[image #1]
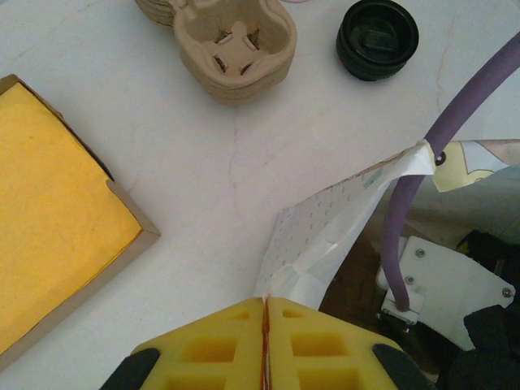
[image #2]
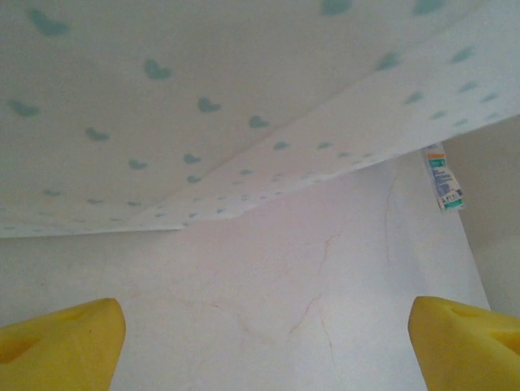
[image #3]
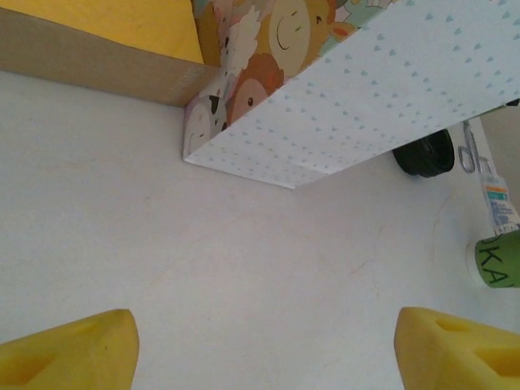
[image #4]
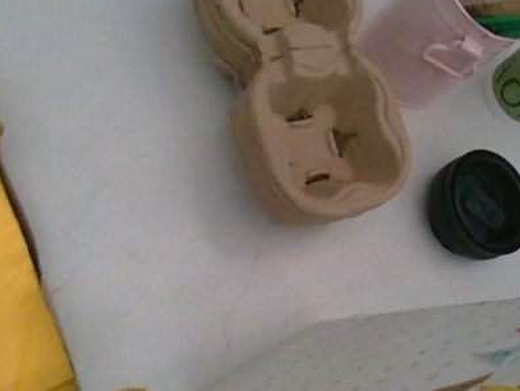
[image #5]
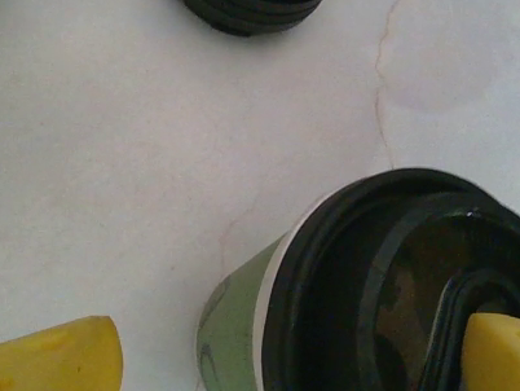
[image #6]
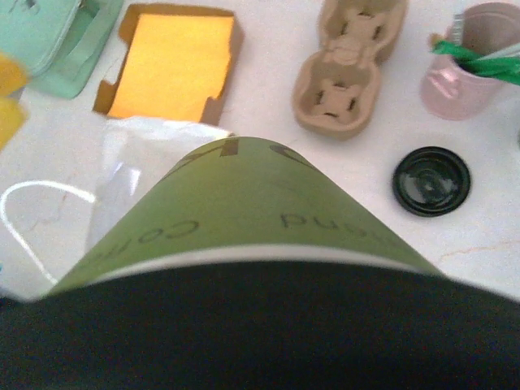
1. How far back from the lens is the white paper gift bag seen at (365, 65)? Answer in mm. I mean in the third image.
185
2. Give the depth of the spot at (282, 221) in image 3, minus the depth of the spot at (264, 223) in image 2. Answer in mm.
111
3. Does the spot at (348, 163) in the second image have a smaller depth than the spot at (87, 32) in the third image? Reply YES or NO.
YES.
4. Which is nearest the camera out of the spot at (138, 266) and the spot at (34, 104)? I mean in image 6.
spot at (138, 266)
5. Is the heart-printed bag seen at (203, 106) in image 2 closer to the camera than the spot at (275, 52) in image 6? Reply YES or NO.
YES.
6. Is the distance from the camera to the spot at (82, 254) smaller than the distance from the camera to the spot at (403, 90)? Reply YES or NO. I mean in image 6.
NO.
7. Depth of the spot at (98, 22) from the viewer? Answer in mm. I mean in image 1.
386
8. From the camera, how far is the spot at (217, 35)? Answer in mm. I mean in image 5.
257
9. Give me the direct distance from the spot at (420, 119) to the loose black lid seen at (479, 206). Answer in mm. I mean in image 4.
95
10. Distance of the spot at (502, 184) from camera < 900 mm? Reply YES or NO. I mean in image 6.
YES.
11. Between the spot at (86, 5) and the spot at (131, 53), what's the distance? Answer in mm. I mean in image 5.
31
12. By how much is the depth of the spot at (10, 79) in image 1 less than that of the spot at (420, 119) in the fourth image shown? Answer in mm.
158
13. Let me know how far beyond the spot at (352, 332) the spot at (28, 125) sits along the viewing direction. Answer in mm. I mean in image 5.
111
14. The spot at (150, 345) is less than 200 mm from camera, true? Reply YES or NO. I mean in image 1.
YES.
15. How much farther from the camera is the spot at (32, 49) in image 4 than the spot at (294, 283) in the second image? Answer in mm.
136
